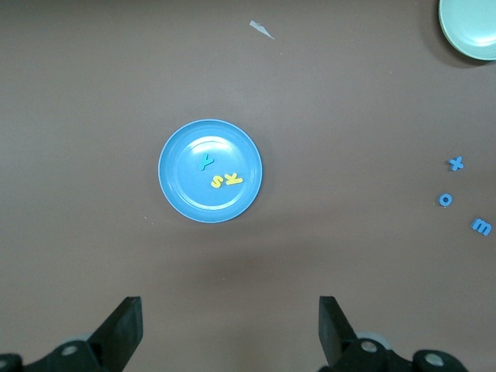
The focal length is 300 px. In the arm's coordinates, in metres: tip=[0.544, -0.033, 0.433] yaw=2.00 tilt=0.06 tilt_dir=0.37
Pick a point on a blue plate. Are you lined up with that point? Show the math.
Blue plate: pixel (180, 198)
Where the gripper would land: (246, 188)
Offset right in the image ≈ -0.127 m
Offset up in the image ≈ -0.016 m
Image right, in the arm's axes = (cos(yaw), sin(yaw)) = (cos(2.00), sin(2.00)) = (-0.416, 0.909)
Image up, in the arm's axes = (-sin(yaw), cos(yaw)) = (-0.909, -0.416)
Move = offset right * image right + offset up * image up = -0.127 * (-0.416, 0.909) + (-0.016) * (-0.909, -0.416) = (0.067, -0.109) m
Goal = tip + move = (0.544, -0.033) + (0.067, -0.109) = (0.611, -0.142) m
Length of the move = sqrt(0.067^2 + (-0.109)^2) = 0.128 m
Lined up (within 0.02 m)? 0.128 >= 0.02, so no
